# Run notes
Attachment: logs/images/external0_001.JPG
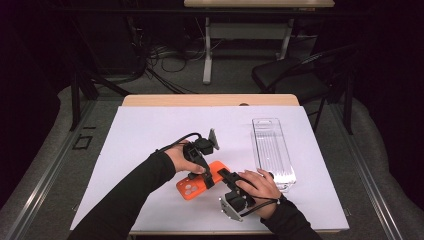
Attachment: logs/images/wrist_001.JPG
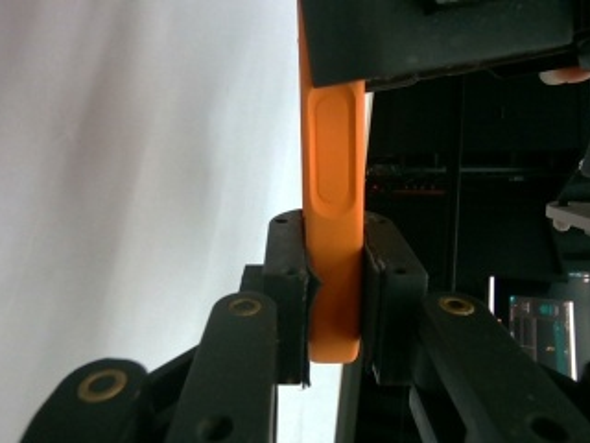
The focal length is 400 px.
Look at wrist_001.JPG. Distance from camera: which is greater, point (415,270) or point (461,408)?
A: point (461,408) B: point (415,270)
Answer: B
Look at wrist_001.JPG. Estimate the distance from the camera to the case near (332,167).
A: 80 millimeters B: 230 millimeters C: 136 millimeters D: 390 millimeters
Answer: A
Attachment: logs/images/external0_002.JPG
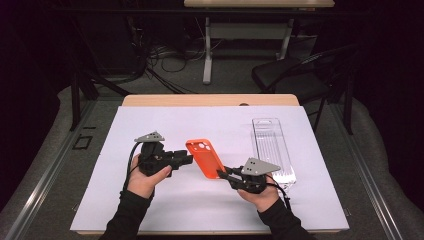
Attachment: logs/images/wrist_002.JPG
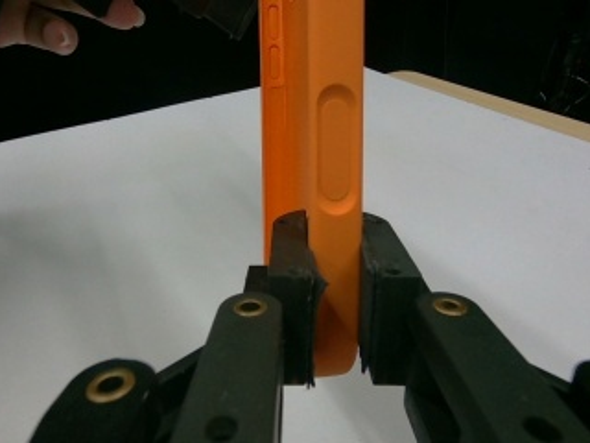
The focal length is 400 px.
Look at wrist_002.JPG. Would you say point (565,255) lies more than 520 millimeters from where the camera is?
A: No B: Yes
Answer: A
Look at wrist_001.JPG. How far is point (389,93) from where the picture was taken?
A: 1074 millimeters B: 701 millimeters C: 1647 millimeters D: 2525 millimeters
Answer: C
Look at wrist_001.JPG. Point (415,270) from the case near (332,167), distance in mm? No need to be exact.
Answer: 26 millimeters.
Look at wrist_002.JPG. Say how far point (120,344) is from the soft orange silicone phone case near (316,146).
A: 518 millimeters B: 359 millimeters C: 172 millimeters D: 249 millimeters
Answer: C
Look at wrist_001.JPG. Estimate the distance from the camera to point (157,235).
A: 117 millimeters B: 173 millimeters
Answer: B
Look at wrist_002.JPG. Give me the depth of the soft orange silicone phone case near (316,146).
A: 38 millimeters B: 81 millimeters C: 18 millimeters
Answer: B
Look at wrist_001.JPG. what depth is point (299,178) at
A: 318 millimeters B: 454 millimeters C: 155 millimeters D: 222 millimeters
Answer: A
